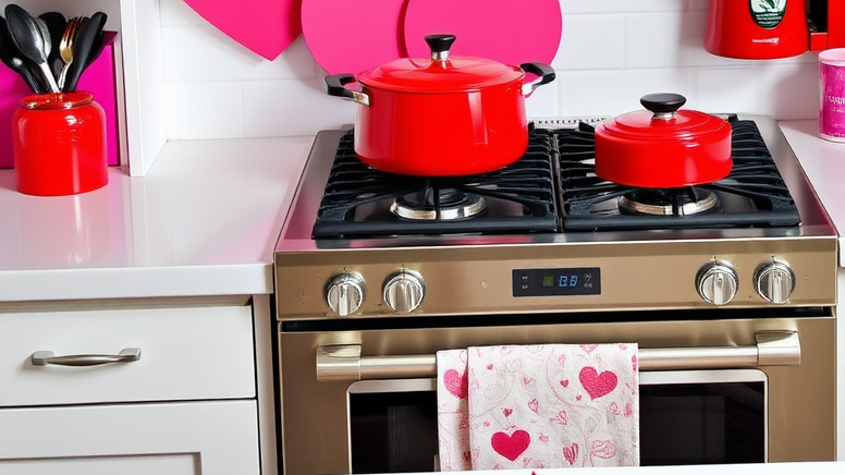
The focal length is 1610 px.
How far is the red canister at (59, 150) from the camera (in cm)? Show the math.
Edge pixels: (59, 93), (59, 195)
Actual size ≈ 16.4 cm
Apparent size = 195 - 93 = 102 px
Depth = focal length × actual size / apparent size = 1610 × 16.4 / 102 = 258.9 cm
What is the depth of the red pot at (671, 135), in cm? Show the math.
Edge pixels: (594, 141), (731, 141)
Actual size ≈ 20.3 cm
Apparent size = 731 - 594 = 137 px
Depth = focal length × actual size / apparent size = 1610 × 20.3 / 137 = 238.6 cm
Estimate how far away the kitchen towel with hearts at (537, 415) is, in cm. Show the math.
Edge pixels: (437, 406), (638, 404)
Actual size ≈ 27.9 cm
Apparent size = √((638 - 437)² + (406 - 404)²) = 201 px
Depth = focal length × actual size / apparent size = 1610 × 27.9 / 201 = 223.5 cm
